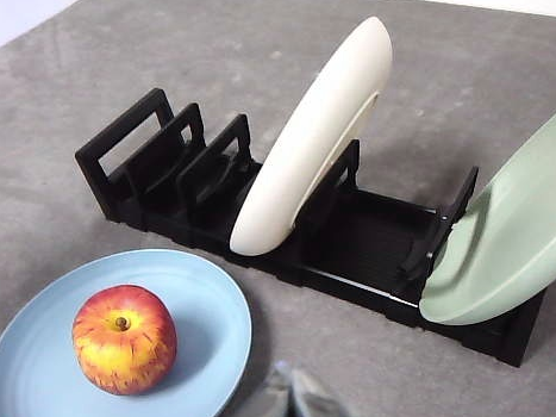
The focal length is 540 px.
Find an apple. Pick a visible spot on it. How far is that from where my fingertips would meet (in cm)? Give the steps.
Where the fingertips would meet: at (291, 382), depth ≈ 13.4 cm
Apple: at (124, 333), depth ≈ 35.8 cm
Ahead = object depth − fingertip depth = 35.8 − 13.4 = 22.4 cm
Right of the fingertips ≈ -11.1 cm
Down from the fingertips ≈ 1.0 cm
Straight-line distance = √(ahead² + right² + down²) = √(22.4² + (-11.1)² + 1.0²) = 25.0 cm
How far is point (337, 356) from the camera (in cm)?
40.3
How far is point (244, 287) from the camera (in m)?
0.458
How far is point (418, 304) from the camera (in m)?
0.394
